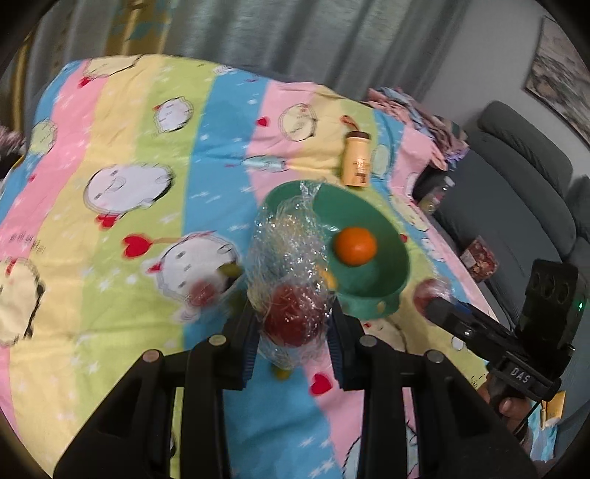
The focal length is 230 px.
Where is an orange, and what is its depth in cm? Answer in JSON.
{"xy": [355, 246], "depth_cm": 31.2}
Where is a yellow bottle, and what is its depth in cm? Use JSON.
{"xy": [357, 158], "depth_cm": 50.4}
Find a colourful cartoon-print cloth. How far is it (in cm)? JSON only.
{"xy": [111, 258], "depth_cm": 20.5}
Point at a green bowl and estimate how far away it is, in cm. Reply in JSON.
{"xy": [388, 252], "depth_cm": 31.9}
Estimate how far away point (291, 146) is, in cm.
48.0
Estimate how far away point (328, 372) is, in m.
0.212
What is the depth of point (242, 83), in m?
0.395
